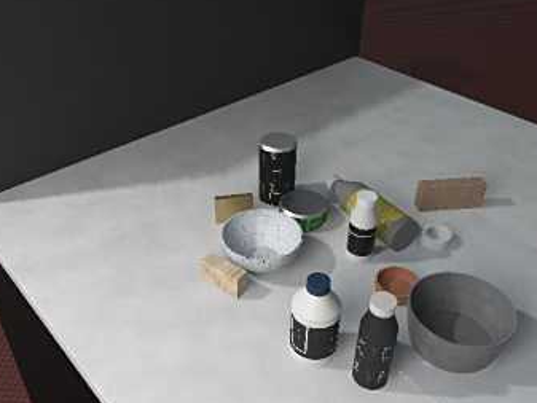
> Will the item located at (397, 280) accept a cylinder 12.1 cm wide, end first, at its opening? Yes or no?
No.
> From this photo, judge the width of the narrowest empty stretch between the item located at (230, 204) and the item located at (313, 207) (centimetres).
4.5 cm.
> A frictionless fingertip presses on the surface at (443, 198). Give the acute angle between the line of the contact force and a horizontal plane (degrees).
0°.
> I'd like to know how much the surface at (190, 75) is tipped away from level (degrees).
90°.
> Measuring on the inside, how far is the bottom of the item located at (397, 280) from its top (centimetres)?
1.8 cm.
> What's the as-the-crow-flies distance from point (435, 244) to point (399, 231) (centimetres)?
7.4 cm.
